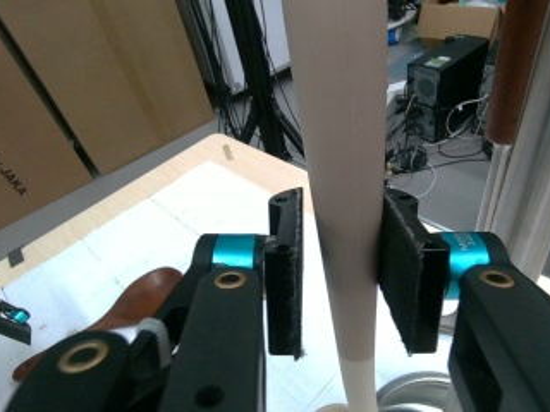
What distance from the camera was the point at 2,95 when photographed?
1.694m

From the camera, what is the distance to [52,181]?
1.943 metres

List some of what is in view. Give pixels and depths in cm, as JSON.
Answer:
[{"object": "brown handle", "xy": [523, 59], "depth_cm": 11.7}]

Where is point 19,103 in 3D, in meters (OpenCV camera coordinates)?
(-1.137, -0.458, 1.743)

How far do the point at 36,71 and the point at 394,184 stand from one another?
165.4 cm

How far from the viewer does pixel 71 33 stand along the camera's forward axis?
1.741 metres

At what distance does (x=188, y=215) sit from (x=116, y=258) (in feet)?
0.410

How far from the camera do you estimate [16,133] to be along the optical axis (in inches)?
69.92

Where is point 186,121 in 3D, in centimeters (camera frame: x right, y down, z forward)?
(-52.1, -50.6, 226.1)

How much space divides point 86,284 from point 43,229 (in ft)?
4.924

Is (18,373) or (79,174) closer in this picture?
(18,373)

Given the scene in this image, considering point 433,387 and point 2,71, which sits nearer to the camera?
point 433,387

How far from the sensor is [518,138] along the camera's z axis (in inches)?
3.81

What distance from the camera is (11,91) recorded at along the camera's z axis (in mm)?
1710

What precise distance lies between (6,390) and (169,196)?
34.6cm

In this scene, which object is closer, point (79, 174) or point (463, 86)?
point (463, 86)

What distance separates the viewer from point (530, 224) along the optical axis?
0.106 m

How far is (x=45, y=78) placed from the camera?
1.754 m
